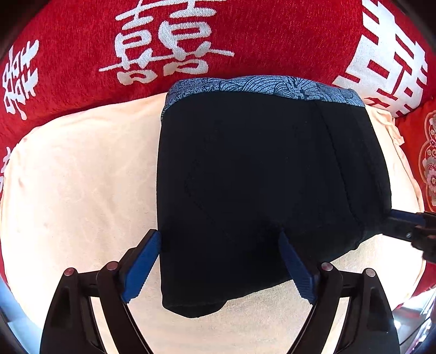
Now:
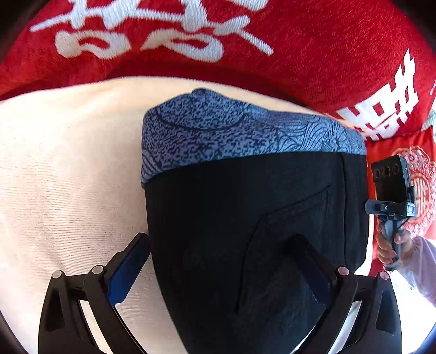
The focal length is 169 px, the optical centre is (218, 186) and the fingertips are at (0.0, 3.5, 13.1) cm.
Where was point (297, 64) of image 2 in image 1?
[255, 53]
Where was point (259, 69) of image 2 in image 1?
[234, 66]
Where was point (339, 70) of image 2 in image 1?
[294, 43]
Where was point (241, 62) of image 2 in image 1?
[221, 67]
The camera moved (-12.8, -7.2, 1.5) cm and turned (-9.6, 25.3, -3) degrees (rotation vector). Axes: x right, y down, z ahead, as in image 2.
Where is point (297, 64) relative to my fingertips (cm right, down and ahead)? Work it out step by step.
In image 1: (255, 53)
Lens distortion: too large to triangulate
Estimated depth ≈ 12.6 cm
Right of the camera ≈ 8.1 cm
Down from the camera ≈ -12.6 cm
From the fingertips = (right, down, depth) − fingertips = (8.1, -12.6, 12.6) − (0.0, 3.5, 13.1) = (8.1, -16.1, -0.5) cm
Is that point where the fingertips would close? no
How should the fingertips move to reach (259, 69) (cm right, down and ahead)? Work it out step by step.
In image 1: (234, 66)
Lens distortion: too large to triangulate
Estimated depth ≈ 13.8 cm
Right of the camera ≈ 4.2 cm
Down from the camera ≈ -11.9 cm
From the fingertips = (right, down, depth) − fingertips = (4.2, -11.9, 13.8) − (0.0, 3.5, 13.1) = (4.2, -15.4, 0.7) cm
Is that point where the fingertips would close? no
